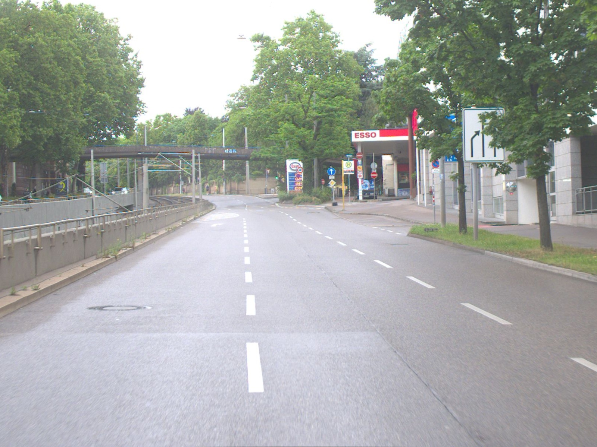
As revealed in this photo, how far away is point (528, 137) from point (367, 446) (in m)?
24.5

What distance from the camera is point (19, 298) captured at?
55.7 ft

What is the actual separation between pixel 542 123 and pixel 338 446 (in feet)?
75.5

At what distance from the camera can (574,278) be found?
77.5 ft

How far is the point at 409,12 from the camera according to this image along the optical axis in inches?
1163

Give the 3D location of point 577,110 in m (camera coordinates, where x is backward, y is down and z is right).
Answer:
(-29.36, -2.57, 6.41)

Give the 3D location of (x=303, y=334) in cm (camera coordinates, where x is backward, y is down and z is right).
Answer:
(-1409, 122, 6)

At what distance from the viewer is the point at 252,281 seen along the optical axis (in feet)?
74.5

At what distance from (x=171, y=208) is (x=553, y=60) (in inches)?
1099

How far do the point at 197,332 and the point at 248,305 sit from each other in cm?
330

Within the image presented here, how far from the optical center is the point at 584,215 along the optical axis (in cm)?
4797

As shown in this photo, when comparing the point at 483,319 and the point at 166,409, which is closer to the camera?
the point at 166,409

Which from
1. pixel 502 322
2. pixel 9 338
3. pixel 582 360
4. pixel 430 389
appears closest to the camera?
pixel 430 389

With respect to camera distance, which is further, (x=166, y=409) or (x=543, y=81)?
(x=543, y=81)

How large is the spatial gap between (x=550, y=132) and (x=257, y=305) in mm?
14513

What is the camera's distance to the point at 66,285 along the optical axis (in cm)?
2003

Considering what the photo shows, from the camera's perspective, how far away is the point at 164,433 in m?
8.21

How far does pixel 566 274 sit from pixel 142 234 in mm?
17684

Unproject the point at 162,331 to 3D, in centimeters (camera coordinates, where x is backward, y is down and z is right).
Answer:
(-1426, 120, -152)

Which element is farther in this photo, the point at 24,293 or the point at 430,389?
the point at 24,293

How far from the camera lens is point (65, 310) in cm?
1675

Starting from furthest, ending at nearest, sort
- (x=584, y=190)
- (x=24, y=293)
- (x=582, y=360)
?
(x=584, y=190) > (x=24, y=293) > (x=582, y=360)

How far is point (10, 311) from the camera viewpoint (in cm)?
1542
